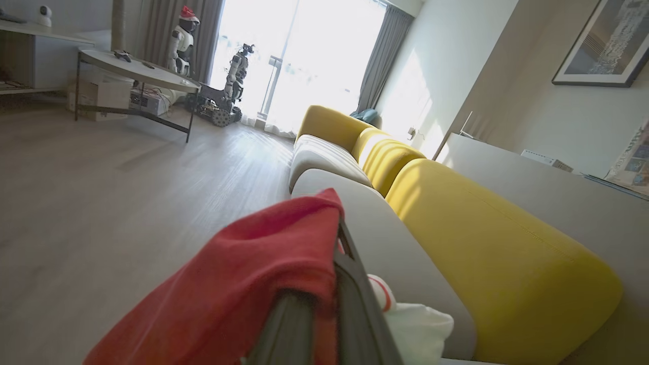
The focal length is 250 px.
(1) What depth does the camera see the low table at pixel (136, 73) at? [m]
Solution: 1.677
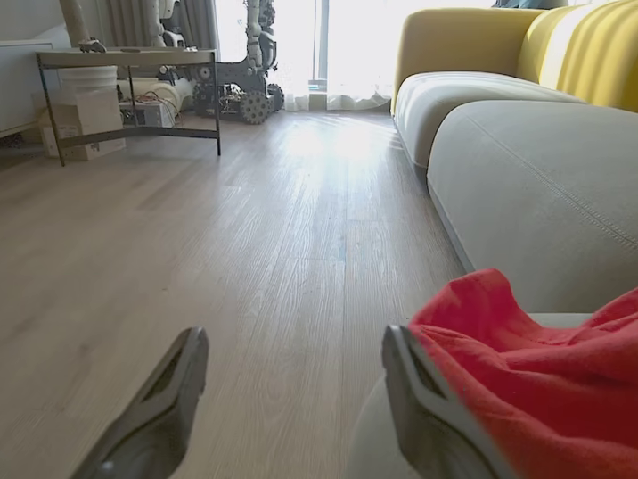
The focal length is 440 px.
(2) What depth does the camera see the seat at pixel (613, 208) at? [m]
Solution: 0.572
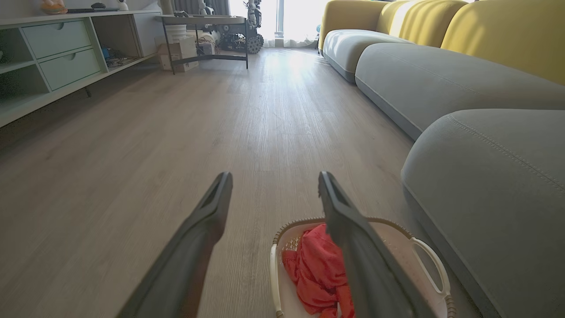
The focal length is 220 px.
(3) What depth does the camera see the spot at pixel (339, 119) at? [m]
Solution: 1.277
